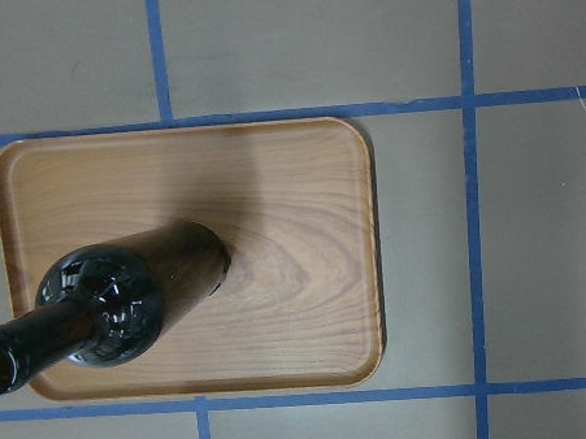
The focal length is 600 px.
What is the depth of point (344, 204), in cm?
49.4
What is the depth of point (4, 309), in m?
0.520
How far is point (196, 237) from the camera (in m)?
0.465
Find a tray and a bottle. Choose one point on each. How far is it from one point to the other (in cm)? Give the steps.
Tray: pixel (293, 320), depth: about 51.1 cm
Bottle: pixel (113, 294), depth: about 33.8 cm
Offset across the image: about 8.6 cm
Depth offset = 51.1 - 33.8 = 17.3 cm
Straight-line distance = sqrt(offset across the image^2 + depth offset^2) = sqrt(8.6^2 + 17.3^2) = 19.3 cm
